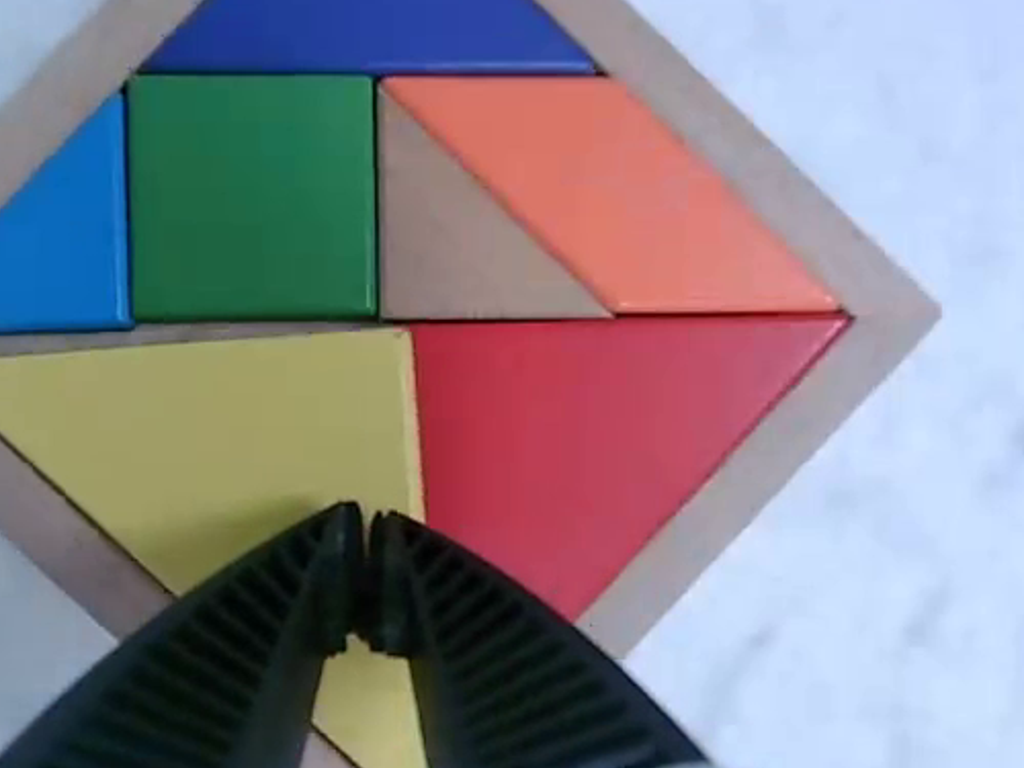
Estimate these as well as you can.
If the light blue triangle seen at (x=46, y=257) were moved slightly rightward in the frame, would it get farther from the red triangle seen at (x=599, y=439) in the image? no
Splitting the picture with one vertical line so the red triangle seen at (x=599, y=439) and the light blue triangle seen at (x=46, y=257) land on different sides, which side gets the red triangle seen at (x=599, y=439): left or right? right
If you stood behind the camera looking the way it points, which hand would be on the side of the green square: left or right? left
Would it be false to say the orange parallelogram is to the left of the wood-coloured triangle seen at (x=455, y=257) from the camera's view? yes
If the arm carries something sideways from the green square to the orange parallelogram, which direction does it move across the picture, left or right? right
A puck slides from the square wooden tray seen at (x=752, y=470) horizontally toward the right border of the image. Will it go over the image's central vertical line? no
